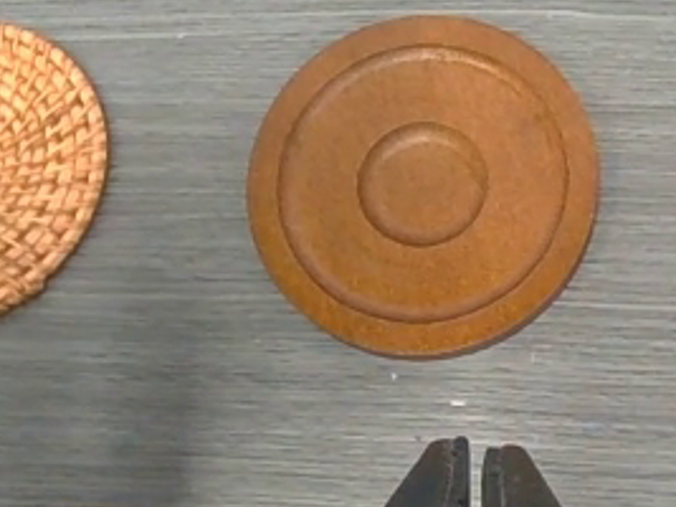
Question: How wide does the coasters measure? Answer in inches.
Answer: 4.2 inches.

